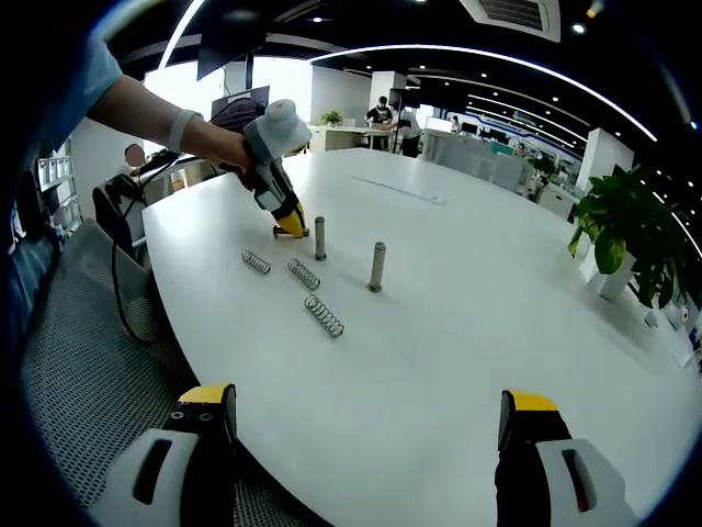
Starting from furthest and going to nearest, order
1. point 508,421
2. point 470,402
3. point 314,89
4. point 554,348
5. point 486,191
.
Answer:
point 314,89
point 486,191
point 554,348
point 470,402
point 508,421

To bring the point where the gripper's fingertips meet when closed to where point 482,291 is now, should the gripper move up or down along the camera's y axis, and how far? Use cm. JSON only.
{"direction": "up", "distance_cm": 4.6}

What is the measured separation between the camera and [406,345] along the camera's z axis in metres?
0.212

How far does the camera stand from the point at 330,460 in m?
0.126

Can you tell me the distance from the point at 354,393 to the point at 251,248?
259 millimetres

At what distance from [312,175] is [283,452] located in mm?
697

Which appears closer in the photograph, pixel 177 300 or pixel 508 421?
pixel 508 421

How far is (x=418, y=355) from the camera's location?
20.5 cm

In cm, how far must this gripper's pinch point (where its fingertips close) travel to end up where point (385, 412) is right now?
5.6

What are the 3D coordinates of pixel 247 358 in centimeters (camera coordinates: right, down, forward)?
(-10.4, 7.1, 18.4)

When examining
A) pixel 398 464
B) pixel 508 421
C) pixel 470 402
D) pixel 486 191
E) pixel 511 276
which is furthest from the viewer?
pixel 486 191

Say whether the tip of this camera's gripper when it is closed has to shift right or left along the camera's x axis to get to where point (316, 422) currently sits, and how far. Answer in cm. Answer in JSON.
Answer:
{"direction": "left", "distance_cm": 3.8}

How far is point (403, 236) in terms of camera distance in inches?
14.88

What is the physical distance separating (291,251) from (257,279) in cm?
7.1

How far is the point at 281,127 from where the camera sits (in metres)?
0.222

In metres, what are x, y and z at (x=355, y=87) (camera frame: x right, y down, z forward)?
(-0.126, -4.192, 3.780)

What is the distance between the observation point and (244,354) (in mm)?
187

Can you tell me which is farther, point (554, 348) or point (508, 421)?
point (554, 348)

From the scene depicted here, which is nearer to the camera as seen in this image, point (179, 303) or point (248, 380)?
point (248, 380)

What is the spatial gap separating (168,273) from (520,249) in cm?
63.4

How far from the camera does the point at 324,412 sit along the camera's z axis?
0.157 metres

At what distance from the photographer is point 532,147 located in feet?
12.037

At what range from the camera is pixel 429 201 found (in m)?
0.535

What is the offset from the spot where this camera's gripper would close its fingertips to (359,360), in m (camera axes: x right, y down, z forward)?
(-0.006, 0.010, 0.071)

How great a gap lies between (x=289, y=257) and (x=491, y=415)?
30.3cm

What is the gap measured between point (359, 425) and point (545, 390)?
196 mm

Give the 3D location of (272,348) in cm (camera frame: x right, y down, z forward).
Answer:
(-8.2, 6.3, 19.7)
